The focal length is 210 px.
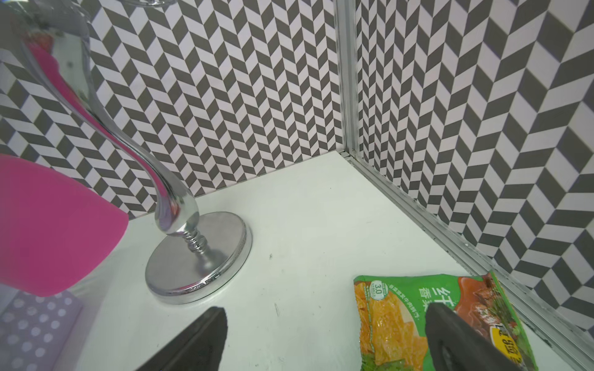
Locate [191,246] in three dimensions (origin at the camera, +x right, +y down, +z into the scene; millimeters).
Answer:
(-168, 73, 296)

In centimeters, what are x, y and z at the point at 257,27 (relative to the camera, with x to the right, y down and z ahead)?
(-9.4, -28.4, 38.3)

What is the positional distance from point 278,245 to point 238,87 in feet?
0.996

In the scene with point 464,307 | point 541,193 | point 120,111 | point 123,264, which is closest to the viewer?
point 464,307

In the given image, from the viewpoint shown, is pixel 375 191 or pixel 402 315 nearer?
pixel 402 315

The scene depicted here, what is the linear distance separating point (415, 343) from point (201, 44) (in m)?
0.495

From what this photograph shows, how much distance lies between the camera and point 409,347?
0.172 metres

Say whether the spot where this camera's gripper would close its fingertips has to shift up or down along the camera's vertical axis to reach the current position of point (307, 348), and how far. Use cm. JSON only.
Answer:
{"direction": "down", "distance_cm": 9.6}

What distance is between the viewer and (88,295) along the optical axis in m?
0.293

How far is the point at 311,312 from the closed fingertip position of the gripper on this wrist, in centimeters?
16.1

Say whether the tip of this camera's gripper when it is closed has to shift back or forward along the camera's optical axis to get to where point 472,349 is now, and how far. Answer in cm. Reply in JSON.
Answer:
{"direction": "back", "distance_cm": 3.1}

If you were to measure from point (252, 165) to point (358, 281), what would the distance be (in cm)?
36.5

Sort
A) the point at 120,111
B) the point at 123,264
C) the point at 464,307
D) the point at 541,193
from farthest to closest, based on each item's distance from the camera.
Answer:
the point at 120,111 > the point at 123,264 > the point at 541,193 > the point at 464,307

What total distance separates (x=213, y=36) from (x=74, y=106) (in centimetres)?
26.7

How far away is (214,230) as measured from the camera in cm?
32.4

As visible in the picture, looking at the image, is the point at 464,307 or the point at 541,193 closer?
the point at 464,307

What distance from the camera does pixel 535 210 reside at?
0.243m

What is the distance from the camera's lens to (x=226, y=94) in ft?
1.355

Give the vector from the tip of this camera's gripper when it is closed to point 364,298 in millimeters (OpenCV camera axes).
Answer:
(51, 50, 117)

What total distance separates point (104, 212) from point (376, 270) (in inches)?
11.20

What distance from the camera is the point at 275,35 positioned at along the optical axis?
39.9 centimetres

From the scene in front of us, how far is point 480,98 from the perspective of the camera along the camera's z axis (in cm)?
26.0

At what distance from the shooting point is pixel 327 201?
0.378 m

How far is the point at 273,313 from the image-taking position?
242mm

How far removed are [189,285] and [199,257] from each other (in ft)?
0.118

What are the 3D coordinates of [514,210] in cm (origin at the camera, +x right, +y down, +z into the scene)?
(26.1, 2.1, 26.3)

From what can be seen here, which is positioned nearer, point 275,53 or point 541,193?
point 541,193
